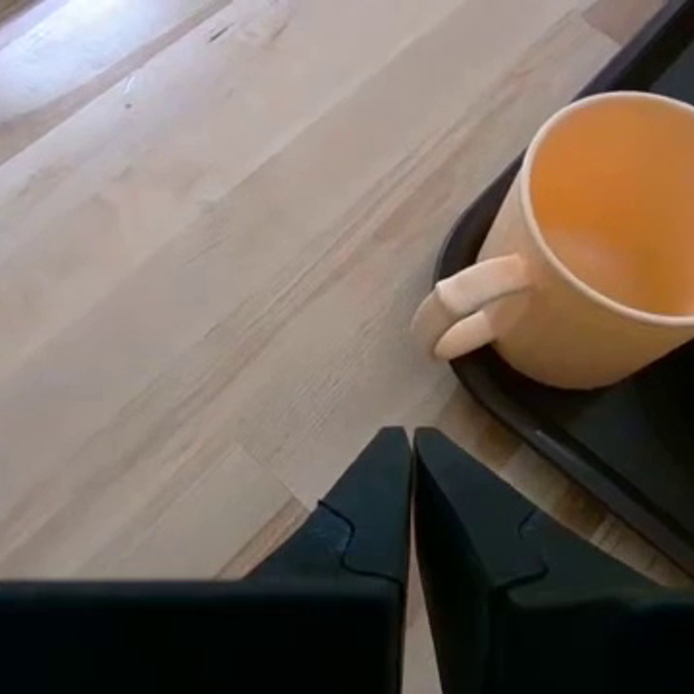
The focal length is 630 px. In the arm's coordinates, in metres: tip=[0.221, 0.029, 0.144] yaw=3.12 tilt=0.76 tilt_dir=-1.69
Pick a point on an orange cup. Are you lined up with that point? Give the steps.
Orange cup: pixel (646, 230)
Spot straight below the gripper: (354, 550)
Gap right in the picture ~ 0.116 m
Gap up in the picture ~ 0.123 m
Picture right, in the arm's axes = (cos(yaw), sin(yaw)) = (cos(3.12), sin(3.12)) = (-1.000, 0.022)
Picture up, in the arm's axes = (-sin(yaw), cos(yaw)) = (-0.022, -1.000)
Move = gap right * picture right + gap up * picture up = 0.116 * (-1.000, 0.022) + 0.123 * (-0.022, -1.000) = (-0.119, -0.120) m
Goal = tip + move = (0.221, 0.029) + (-0.119, -0.120) = (0.102, -0.091) m
Distance to move = sqrt((-0.119)**2 + (-0.120)**2) = 0.169 m
Lined up (within 0.02 m)? 0.169 >= 0.02, so no
